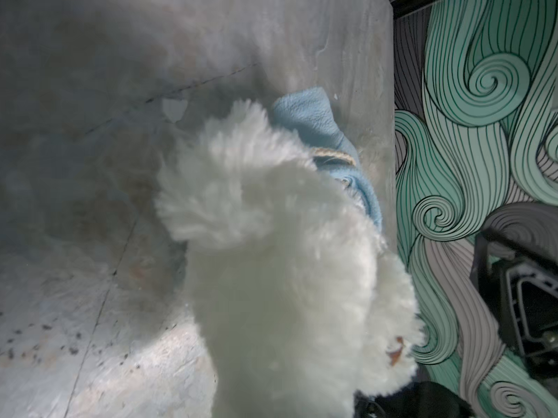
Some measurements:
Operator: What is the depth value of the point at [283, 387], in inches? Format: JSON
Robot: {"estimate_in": 2.7}
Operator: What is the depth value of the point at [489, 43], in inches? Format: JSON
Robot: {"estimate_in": 19.8}
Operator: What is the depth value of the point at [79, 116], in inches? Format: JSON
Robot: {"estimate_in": 5.0}
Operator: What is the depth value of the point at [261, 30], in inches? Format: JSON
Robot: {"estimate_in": 8.9}
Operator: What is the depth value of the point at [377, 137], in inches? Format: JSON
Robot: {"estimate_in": 18.8}
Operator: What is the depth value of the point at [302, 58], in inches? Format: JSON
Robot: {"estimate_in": 10.9}
